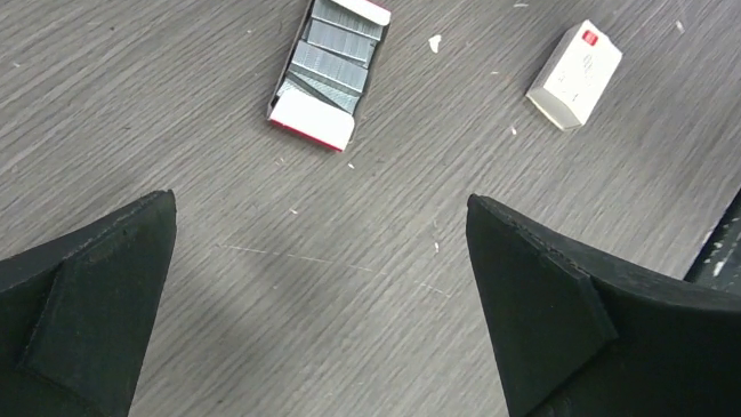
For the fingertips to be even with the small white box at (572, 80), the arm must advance 11 cm.
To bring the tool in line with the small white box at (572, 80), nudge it right.
